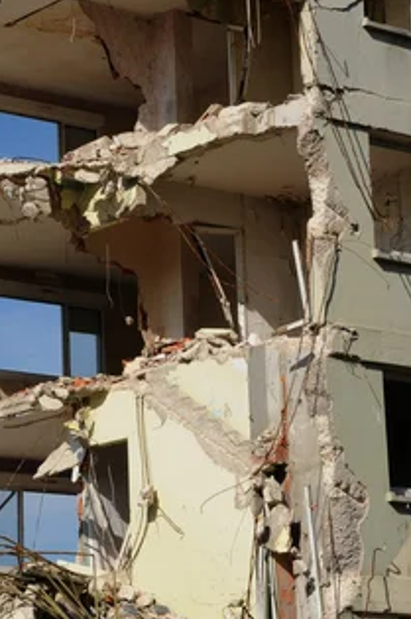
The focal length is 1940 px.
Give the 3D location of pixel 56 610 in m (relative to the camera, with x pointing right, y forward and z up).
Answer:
(-1.68, 21.95, -3.37)

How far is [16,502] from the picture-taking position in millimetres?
29347

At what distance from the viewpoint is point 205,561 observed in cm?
2289

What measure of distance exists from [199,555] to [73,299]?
791cm

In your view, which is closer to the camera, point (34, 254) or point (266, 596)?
point (266, 596)

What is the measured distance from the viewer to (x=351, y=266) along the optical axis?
22494 millimetres

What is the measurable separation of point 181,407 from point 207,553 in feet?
5.97

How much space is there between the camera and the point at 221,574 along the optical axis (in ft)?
74.3

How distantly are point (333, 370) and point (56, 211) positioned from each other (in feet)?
18.6

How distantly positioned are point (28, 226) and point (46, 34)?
2.79 meters

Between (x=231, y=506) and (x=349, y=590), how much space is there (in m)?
1.95

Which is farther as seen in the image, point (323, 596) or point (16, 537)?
point (16, 537)

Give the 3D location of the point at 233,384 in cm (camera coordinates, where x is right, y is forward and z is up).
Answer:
(32, 2289, -88)

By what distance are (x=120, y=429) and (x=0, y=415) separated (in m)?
2.59

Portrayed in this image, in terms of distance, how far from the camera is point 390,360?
886 inches

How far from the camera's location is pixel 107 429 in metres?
24.7

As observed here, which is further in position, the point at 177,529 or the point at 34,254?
the point at 34,254

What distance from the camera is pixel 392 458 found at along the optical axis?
23.1 meters

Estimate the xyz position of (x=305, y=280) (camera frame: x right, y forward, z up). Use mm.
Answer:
(1333, 25829, 393)

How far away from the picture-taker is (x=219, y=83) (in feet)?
93.2

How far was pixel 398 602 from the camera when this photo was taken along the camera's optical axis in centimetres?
2177
